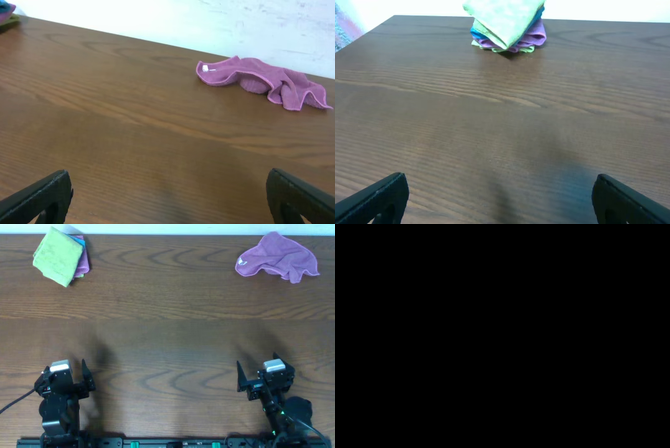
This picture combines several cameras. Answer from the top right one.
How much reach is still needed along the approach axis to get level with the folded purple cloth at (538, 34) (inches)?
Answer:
15.0 inches.
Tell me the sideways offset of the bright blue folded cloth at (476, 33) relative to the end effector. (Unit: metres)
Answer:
Left: 0.046 metres.
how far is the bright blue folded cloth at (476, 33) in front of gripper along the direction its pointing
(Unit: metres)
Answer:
0.382 metres.
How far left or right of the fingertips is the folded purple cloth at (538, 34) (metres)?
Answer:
Right: 0.083 metres.
